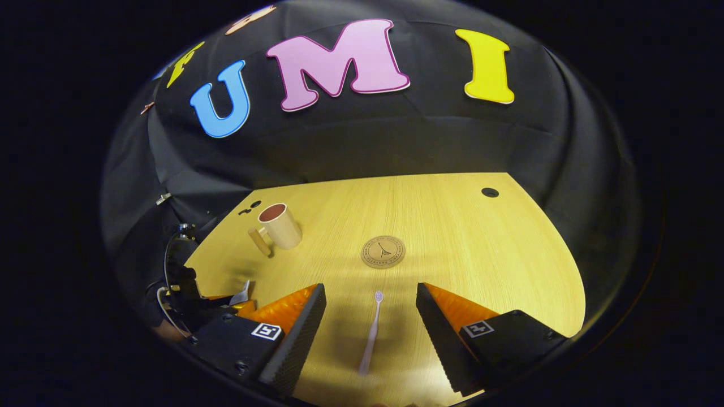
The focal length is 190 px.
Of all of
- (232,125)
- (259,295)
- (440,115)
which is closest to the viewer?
(259,295)

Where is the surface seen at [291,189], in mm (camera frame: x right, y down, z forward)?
(-283, -87, 679)

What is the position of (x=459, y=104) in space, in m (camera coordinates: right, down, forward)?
(0.261, -0.323, 0.372)

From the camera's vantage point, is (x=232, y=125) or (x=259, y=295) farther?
(x=232, y=125)

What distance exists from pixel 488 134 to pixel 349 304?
23.99 inches

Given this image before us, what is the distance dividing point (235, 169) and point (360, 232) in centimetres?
63.6

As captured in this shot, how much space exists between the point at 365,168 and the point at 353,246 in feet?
1.083

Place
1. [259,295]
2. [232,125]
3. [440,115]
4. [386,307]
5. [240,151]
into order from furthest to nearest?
1. [240,151]
2. [232,125]
3. [440,115]
4. [259,295]
5. [386,307]

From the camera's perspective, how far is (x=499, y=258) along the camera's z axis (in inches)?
10.35

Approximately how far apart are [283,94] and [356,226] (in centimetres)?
47.9

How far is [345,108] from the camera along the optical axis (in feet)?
1.430

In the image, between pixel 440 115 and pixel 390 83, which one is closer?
pixel 390 83

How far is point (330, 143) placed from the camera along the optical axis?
0.533 metres

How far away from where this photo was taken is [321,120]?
1.542 ft

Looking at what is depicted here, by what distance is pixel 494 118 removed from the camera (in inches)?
14.58

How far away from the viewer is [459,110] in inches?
15.19

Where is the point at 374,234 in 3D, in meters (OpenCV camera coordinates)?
(0.023, 0.064, 0.390)

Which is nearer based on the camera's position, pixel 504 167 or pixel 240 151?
pixel 504 167

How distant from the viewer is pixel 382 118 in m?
0.450

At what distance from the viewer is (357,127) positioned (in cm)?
48.1

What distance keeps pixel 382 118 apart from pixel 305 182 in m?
0.397

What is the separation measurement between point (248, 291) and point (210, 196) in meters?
0.738

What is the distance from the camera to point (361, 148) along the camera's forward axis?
0.538 m
